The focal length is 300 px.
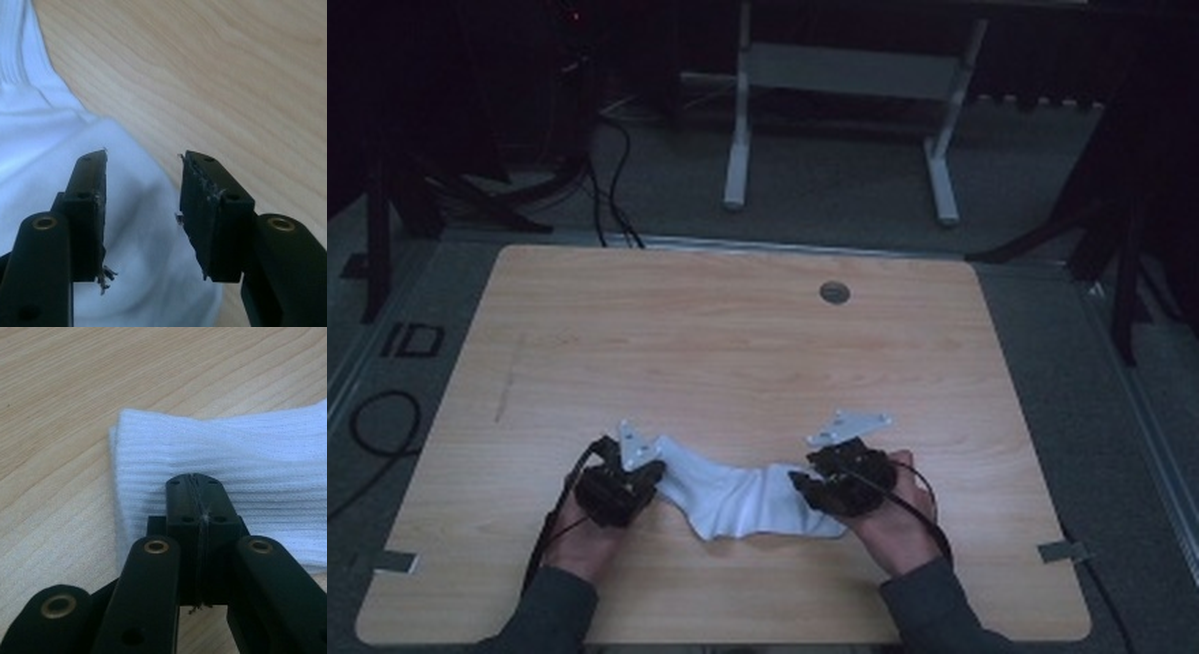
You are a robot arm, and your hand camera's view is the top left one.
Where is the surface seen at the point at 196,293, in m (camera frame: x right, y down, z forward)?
(0.015, 0.062, 0.144)

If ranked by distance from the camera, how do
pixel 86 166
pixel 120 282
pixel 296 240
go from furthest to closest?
pixel 120 282 > pixel 86 166 > pixel 296 240

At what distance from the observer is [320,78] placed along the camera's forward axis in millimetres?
212

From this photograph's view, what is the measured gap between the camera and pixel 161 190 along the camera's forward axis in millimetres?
158

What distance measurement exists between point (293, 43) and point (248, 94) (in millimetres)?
58

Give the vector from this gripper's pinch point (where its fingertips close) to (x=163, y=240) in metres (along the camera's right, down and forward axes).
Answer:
(0.009, 0.032, 0.036)

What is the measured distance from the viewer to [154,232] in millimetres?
148

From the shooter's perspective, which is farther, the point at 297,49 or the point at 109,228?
the point at 297,49

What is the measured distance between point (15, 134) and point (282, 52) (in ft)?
0.600

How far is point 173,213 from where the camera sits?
0.155 metres

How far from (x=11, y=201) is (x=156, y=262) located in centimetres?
7.6

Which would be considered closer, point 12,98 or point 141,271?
point 141,271

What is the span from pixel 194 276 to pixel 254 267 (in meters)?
0.083

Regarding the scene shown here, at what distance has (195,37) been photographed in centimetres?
21.1

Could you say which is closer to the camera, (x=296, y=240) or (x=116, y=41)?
(x=296, y=240)

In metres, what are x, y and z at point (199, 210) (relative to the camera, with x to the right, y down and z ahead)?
(0.010, 0.013, 0.088)

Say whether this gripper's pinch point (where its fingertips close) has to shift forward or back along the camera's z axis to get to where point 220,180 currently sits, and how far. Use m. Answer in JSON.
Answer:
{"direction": "back", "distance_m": 0.029}

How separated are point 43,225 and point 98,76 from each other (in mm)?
140

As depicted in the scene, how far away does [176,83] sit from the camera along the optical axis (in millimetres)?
194

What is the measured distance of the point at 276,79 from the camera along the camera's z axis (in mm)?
206

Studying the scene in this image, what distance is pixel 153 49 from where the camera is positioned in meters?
0.201

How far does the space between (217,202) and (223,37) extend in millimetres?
170

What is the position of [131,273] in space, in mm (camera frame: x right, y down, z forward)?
(-15, 52, 139)

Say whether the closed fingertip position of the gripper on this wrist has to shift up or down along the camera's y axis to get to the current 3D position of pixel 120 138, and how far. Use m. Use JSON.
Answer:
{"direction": "up", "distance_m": 0.021}

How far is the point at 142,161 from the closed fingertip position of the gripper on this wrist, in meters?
0.051

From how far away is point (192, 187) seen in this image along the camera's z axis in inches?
3.71

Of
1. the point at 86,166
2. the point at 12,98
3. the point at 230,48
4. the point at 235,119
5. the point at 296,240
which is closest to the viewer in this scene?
the point at 296,240
